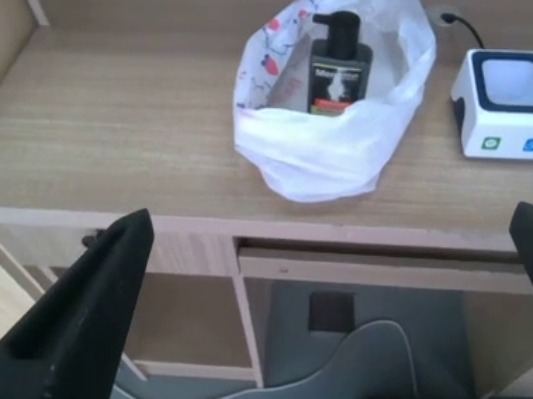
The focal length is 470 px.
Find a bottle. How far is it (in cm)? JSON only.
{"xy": [341, 56], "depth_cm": 45.2}
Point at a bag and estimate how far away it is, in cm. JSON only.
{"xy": [319, 155], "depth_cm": 43.1}
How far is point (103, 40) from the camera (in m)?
0.636
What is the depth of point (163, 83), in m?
0.585
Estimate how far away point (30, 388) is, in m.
0.074
